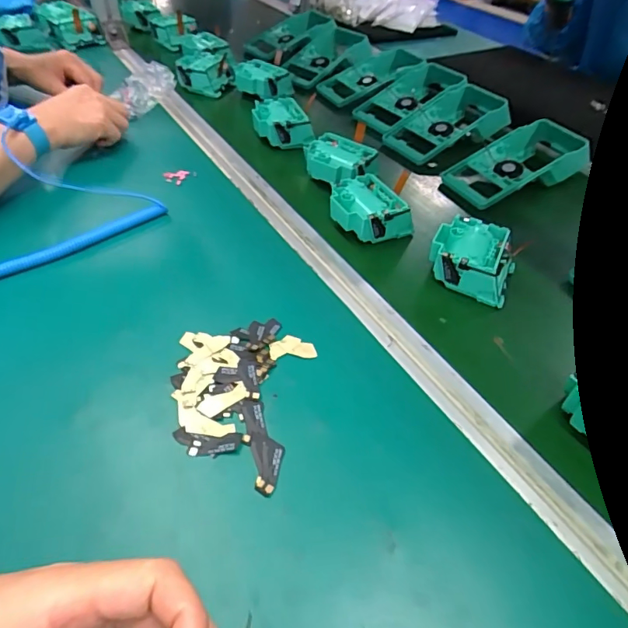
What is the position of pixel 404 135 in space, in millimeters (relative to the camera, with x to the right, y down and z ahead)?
(134, -263, 691)

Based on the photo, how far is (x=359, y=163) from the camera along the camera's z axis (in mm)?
554

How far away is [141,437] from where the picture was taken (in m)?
0.326

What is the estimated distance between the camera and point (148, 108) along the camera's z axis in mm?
674

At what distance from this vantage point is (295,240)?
1.614 ft

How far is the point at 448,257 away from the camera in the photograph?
433mm

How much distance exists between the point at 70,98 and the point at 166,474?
47.3 cm

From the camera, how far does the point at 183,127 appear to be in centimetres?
67.2

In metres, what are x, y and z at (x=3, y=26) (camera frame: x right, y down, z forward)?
(-0.559, -0.517, 0.843)

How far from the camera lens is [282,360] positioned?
37.6 centimetres

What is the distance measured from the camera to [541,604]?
267mm

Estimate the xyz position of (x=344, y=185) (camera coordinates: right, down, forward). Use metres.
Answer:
(0.033, -0.140, 0.510)

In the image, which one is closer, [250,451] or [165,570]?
[165,570]

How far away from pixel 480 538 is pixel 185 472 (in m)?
0.192

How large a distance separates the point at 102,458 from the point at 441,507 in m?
0.225

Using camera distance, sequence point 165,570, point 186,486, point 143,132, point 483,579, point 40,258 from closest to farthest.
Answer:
1. point 165,570
2. point 483,579
3. point 186,486
4. point 40,258
5. point 143,132

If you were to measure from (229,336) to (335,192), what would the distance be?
0.214 metres

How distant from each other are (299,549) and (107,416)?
169mm

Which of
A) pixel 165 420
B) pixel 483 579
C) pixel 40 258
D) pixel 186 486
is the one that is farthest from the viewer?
pixel 40 258

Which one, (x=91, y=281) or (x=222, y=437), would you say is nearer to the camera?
(x=222, y=437)

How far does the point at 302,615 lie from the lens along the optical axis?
0.254 metres

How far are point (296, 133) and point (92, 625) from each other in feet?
1.905
